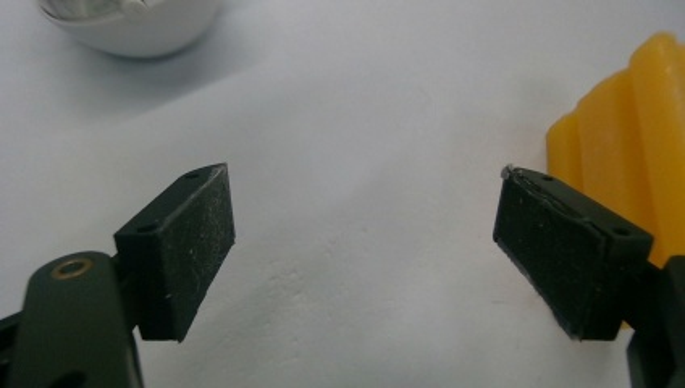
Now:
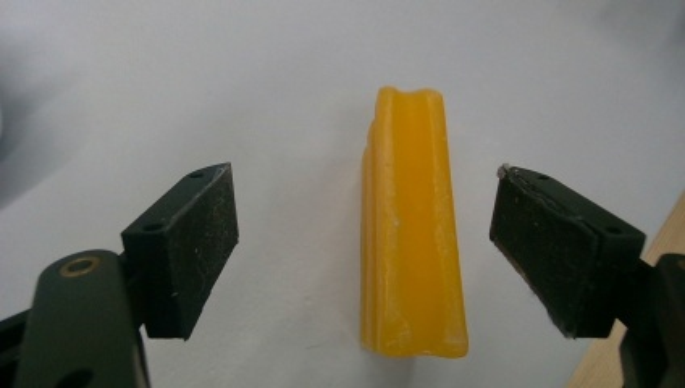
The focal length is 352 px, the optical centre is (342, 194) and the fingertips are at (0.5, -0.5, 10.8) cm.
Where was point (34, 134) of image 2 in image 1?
[226, 33]
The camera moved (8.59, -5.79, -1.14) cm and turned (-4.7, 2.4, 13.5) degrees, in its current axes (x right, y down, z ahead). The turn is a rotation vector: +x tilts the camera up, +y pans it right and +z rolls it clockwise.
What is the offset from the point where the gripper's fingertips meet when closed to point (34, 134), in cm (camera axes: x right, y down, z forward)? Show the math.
Same point in image 1: (226, 33)
Lens distortion: small
Corrected for the turn = (226, 33) rotated by (4.7, -2.4, -13.5) degrees = (164, 29)
Shift in x = 164 − 34 = 130 px
Pixels from centre = 164 − 342 = -178 px
Depth = (focal length × move right − pixels from centre × move ahead) ÷ shift = (352 × 8.59 − (-178) × (-1.14)) ÷ 130 = (3023.68 − 202.92) ÷ 130 = 2820.76 ÷ 130 = 21.7 cm
Right of the camera ≈ -19.2 cm
Down from the camera ≈ -3.7 cm
From the fingertips = (right, down, depth) − fingertips = (-19.2, -3.7, 21.7) − (0.5, -0.5, 10.8) = (-19.7, -3.2, 10.9) cm
Would closing now pinch that exact spot? no
